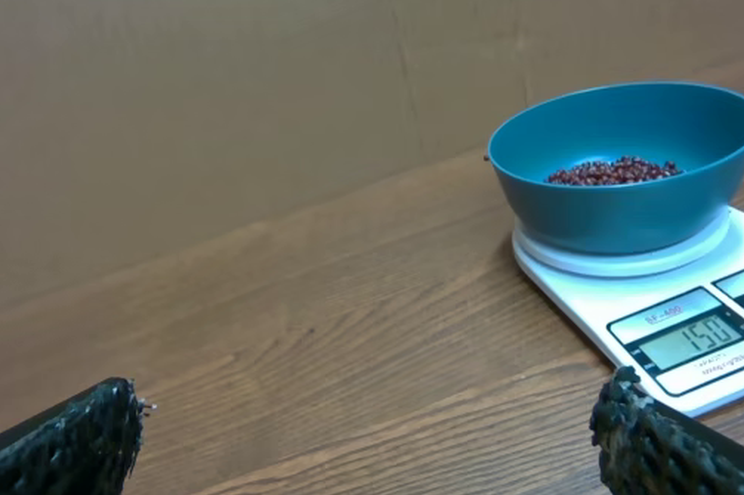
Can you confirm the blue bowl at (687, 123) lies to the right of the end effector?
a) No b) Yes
b
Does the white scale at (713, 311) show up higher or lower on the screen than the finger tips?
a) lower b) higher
b
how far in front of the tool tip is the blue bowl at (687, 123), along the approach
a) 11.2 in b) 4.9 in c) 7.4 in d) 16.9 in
a
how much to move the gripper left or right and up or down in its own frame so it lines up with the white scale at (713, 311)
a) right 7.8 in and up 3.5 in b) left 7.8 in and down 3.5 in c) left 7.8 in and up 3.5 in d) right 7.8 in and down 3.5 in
d
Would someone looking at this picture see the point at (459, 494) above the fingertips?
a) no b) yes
a
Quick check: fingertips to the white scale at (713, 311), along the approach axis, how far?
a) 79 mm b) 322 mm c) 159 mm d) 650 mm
c
